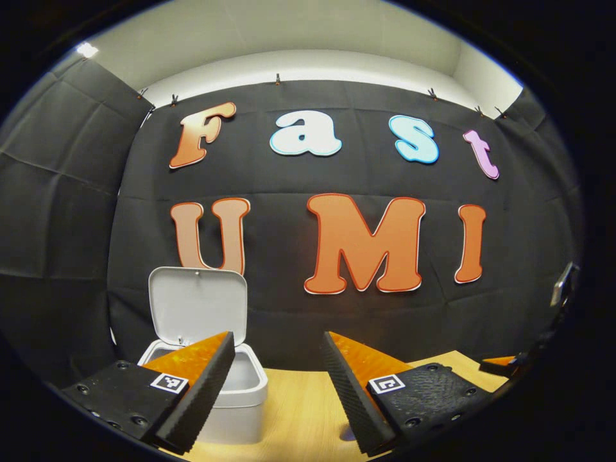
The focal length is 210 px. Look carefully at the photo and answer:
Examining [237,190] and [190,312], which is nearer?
[190,312]

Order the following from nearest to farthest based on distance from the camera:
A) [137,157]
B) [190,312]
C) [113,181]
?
[190,312] < [113,181] < [137,157]

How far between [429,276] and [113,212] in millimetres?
1221

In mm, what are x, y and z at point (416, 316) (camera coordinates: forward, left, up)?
(574, -379, -316)

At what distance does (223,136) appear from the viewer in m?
0.68

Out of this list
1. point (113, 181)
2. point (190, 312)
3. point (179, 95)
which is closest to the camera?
point (190, 312)

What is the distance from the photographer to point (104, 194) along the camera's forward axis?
503mm

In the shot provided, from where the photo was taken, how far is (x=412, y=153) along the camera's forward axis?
23.78 inches

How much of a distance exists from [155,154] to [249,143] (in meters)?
0.46

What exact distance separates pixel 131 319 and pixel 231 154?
2.831 feet

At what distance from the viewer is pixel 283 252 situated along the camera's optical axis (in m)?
0.61

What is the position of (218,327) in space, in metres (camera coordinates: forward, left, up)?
(0.369, 0.186, -0.239)

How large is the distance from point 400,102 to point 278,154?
1.900 feet

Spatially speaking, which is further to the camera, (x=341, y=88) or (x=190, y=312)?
(x=341, y=88)

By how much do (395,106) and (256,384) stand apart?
1.04 meters

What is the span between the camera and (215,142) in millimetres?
680

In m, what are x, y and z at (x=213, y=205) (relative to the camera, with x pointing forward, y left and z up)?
(0.583, 0.290, 0.092)

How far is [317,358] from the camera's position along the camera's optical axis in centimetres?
59.6

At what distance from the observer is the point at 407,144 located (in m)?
0.61

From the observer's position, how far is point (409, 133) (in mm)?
613

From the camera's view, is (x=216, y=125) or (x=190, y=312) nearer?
(x=190, y=312)

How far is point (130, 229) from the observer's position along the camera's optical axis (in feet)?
1.91

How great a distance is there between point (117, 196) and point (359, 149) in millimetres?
978
